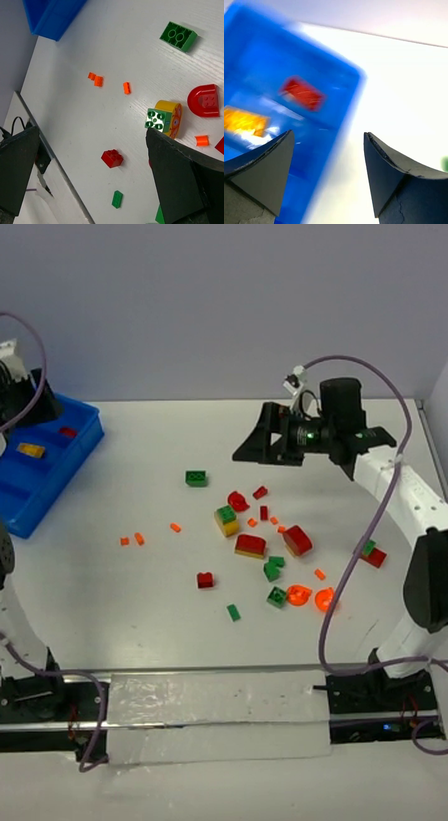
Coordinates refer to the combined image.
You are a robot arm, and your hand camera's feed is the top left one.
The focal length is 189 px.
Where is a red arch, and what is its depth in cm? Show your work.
Location: (204, 100)
Edges: (202, 85), (203, 117)
Size in pixels = √((203 − 202)² + (117 − 85)²) = 32 px
Actual size ≈ 4.7 cm
Distance = focal length × actual size / size in pixels = 189 × 4.7 / 32 = 27.8 cm
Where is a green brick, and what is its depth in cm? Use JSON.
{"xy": [177, 36], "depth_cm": 30.3}
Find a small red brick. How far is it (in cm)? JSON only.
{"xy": [112, 158], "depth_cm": 37.9}
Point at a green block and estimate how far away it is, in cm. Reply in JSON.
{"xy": [164, 119], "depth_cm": 27.3}
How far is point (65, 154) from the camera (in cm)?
54.2
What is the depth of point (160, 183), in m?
0.11
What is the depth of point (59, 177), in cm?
55.0
